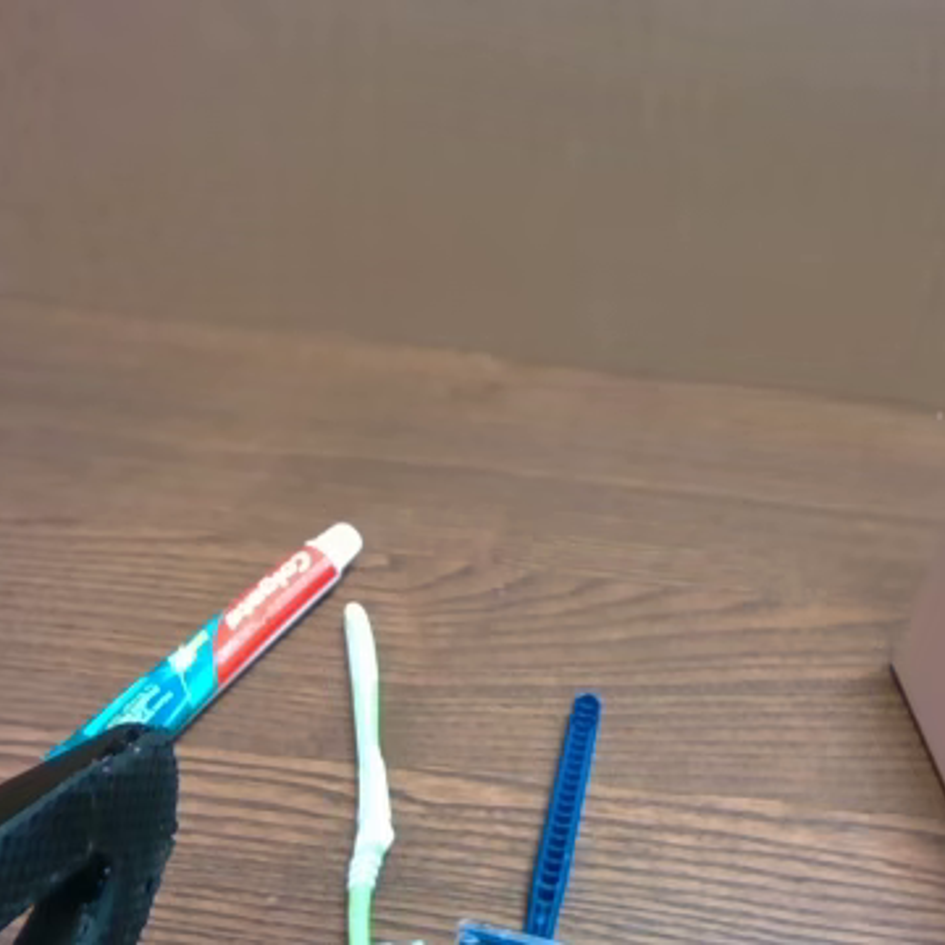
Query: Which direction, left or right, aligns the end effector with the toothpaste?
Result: left
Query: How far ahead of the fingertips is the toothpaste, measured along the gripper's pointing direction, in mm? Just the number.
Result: 168
